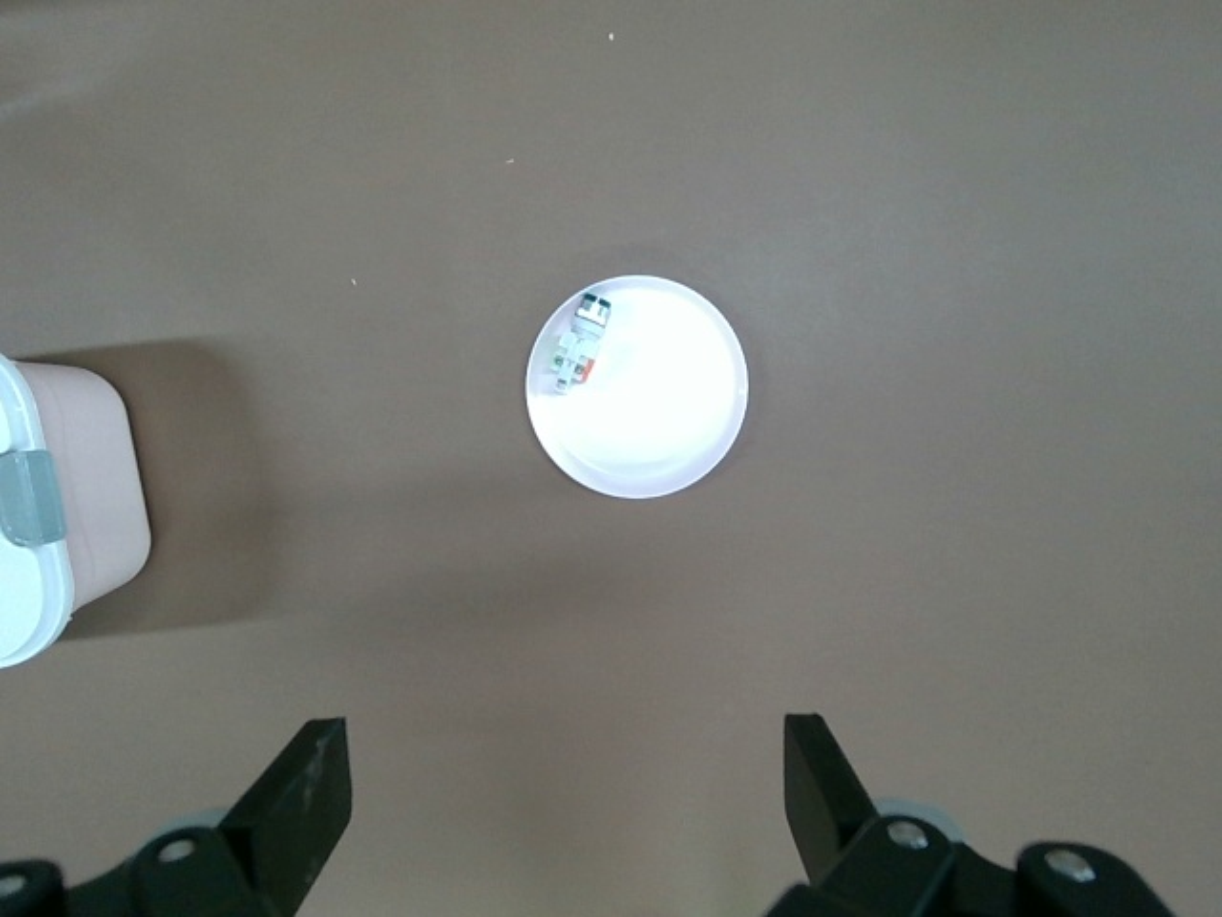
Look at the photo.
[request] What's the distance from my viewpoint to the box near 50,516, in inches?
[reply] 20.0
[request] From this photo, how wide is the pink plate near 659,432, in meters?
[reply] 0.186
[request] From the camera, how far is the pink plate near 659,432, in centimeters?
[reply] 63.0
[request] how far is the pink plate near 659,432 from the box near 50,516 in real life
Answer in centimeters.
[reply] 45.1
